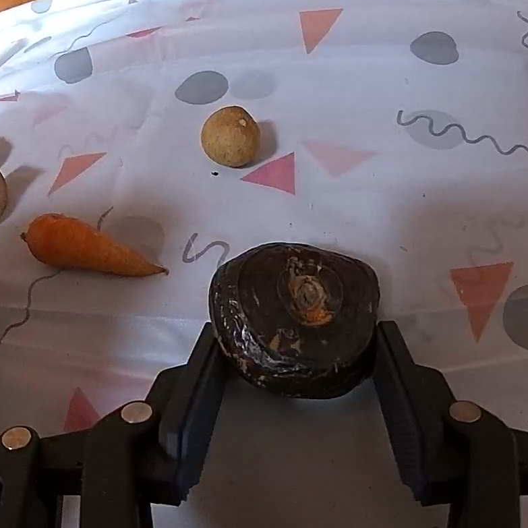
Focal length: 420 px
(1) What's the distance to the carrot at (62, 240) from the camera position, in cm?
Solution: 13.6 cm
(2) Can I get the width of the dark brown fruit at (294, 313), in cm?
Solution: 4.5 cm
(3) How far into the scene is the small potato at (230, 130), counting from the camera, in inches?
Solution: 6.5 in
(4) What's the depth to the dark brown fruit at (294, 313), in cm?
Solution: 10.8 cm
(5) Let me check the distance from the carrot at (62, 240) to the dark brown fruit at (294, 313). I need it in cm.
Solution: 9.2 cm
